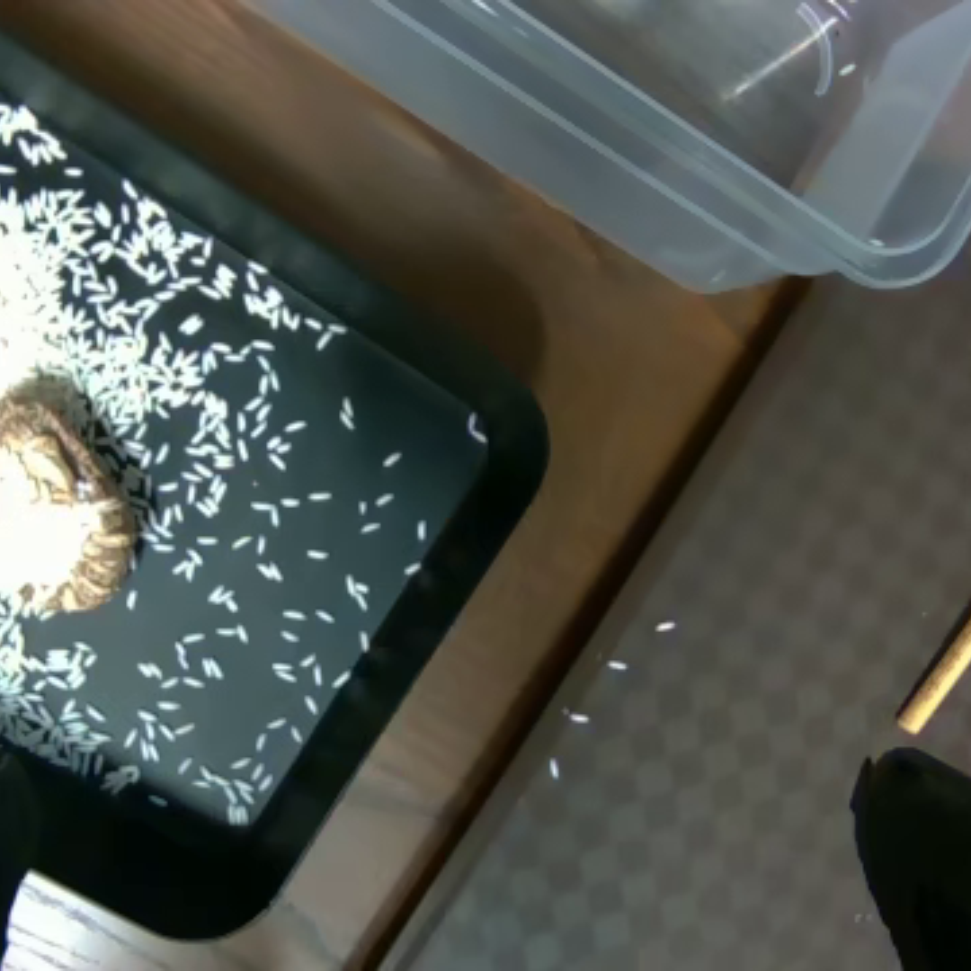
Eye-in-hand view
### What's the distance between the gripper's fingertips and the black tray at (389, 583)?
approx. 19.1 cm

### My fingers vs the brownish scrap at (47, 492): how far apart, left to right?
11.3 cm left

### What's the z-distance of the brownish scrap at (47, 492) from the camera?
approx. 24.5 cm

